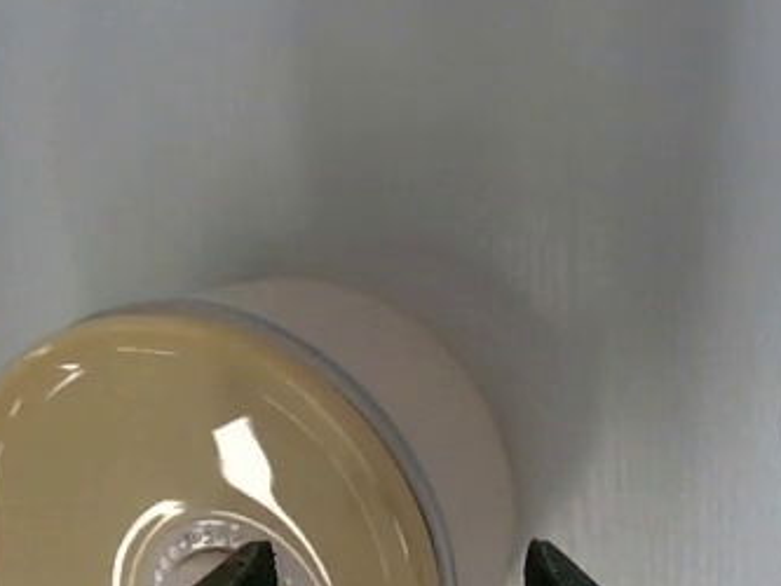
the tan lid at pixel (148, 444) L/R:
left
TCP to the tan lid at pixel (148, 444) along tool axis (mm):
33
